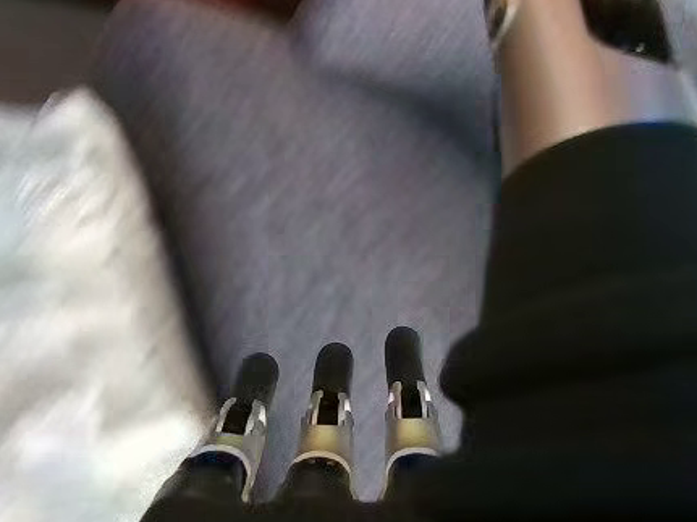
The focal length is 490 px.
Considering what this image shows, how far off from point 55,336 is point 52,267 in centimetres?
4.6

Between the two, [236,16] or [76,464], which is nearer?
[76,464]

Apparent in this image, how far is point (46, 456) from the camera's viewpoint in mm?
301

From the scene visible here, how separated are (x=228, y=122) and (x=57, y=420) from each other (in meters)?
0.25

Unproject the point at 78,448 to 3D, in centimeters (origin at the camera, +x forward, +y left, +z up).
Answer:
(30.4, 15.9, -11.0)

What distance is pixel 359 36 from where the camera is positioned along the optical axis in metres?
0.57

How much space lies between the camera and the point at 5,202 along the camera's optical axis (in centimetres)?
33.9

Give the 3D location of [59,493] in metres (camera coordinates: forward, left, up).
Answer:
(0.301, 0.168, -0.135)

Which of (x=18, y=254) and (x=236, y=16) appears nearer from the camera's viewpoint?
(x=18, y=254)

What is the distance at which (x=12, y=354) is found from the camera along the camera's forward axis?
305mm

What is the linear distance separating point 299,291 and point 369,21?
0.35 meters

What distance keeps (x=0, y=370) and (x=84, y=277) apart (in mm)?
69

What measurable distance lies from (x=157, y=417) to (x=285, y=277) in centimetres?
13.0

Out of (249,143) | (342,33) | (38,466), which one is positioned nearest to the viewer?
(38,466)

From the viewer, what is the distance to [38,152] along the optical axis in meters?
0.35

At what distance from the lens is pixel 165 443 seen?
319 mm

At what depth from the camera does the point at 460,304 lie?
0.51 meters

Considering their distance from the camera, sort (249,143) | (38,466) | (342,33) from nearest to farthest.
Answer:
(38,466), (249,143), (342,33)

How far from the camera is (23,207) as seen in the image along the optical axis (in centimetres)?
33.7

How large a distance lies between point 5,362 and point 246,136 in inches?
9.08

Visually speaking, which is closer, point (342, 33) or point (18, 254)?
point (18, 254)

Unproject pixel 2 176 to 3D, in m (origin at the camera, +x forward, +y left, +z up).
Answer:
(0.349, 0.240, 0.059)

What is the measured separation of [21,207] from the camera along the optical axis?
0.34 meters
